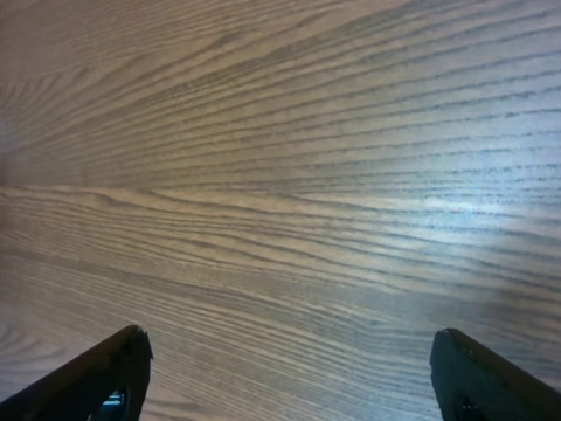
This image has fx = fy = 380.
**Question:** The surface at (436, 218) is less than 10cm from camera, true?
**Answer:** no

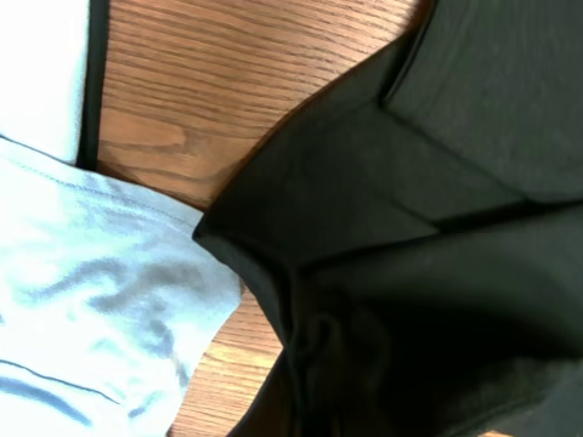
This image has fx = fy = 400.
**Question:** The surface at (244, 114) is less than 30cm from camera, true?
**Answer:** yes

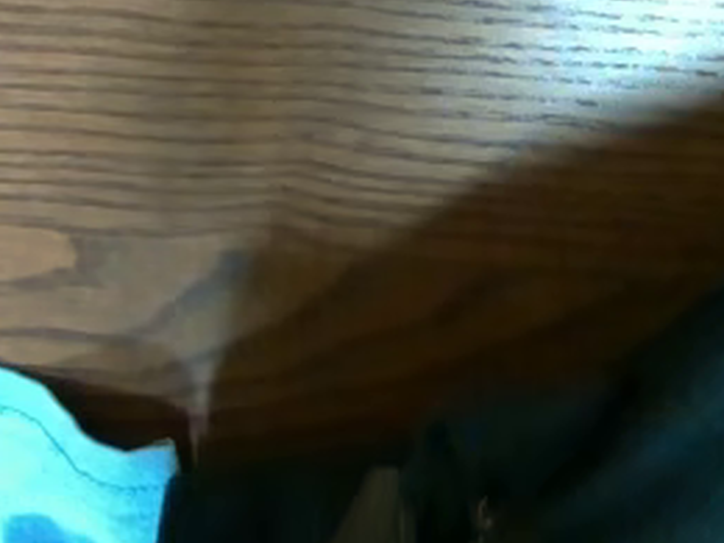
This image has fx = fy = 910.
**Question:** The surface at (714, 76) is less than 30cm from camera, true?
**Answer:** yes

